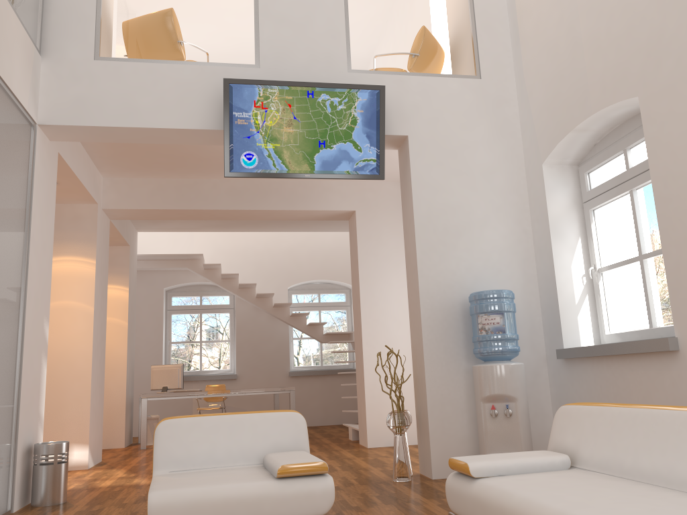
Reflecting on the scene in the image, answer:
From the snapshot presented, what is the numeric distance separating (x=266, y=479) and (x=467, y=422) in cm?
244

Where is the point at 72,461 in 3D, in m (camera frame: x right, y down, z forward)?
(-2.93, 2.20, 6.43)

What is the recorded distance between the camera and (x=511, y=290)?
5312 millimetres

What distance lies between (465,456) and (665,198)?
214 cm

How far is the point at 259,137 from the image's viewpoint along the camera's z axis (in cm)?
503

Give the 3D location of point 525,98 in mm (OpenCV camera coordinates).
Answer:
(1704, -1485, 5567)

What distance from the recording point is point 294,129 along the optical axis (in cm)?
508

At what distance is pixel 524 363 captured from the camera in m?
5.19

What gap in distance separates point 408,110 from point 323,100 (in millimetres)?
857

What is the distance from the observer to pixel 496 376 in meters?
4.67

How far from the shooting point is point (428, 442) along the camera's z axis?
16.2 feet

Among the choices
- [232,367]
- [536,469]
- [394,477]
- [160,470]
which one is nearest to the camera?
[536,469]

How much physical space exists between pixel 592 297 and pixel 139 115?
4157 millimetres

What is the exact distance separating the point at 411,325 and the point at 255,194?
3165mm

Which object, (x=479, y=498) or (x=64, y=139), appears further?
(x=64, y=139)

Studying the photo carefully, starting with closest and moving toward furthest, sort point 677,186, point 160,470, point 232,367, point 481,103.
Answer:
point 160,470 < point 677,186 < point 481,103 < point 232,367

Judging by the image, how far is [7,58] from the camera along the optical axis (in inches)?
166

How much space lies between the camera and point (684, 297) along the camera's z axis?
3624 millimetres

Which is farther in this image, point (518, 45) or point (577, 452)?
point (518, 45)

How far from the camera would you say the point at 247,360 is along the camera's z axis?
36.1 ft

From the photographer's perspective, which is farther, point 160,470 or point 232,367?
point 232,367

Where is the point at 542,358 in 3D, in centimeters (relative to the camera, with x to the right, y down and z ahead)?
(175, 89, 523)

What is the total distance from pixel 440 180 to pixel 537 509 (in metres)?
3.60
